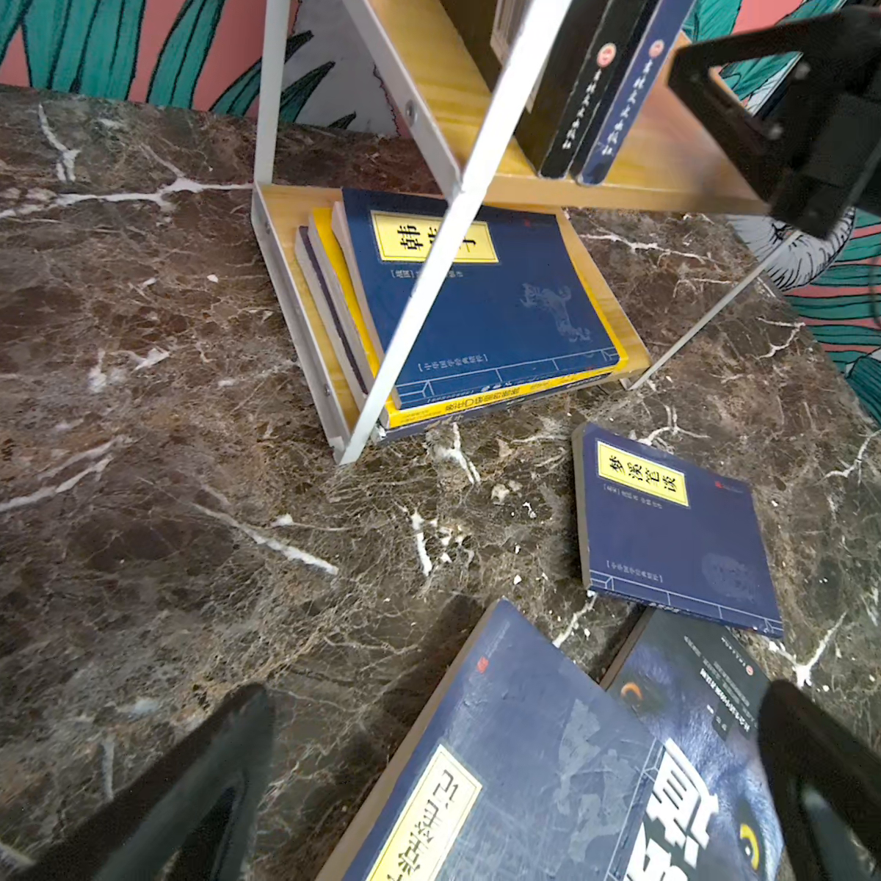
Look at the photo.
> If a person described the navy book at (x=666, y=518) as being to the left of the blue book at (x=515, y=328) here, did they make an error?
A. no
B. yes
B. yes
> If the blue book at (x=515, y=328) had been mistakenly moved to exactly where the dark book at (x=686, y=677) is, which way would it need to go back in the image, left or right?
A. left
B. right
A. left
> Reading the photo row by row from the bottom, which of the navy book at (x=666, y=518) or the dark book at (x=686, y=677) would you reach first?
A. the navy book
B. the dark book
B. the dark book
